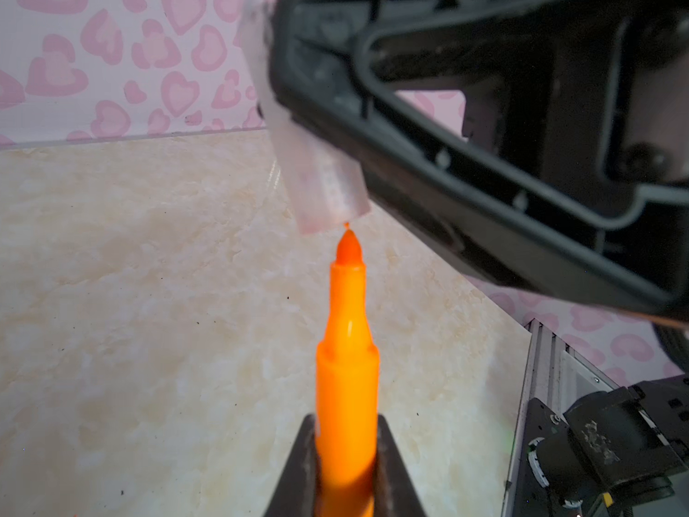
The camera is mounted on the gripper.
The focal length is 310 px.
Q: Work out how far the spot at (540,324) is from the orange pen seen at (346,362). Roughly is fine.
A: ~715 mm
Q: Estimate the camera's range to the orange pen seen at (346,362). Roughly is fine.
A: It's roughly 67 mm from the lens.
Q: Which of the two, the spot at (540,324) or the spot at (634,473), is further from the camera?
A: It's the spot at (540,324).
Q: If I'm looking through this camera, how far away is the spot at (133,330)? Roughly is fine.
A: It's about 309 mm away.
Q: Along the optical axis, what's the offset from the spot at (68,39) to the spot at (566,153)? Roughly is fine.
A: -338 mm, approximately.
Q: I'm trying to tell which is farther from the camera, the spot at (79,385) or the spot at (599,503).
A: It's the spot at (599,503).
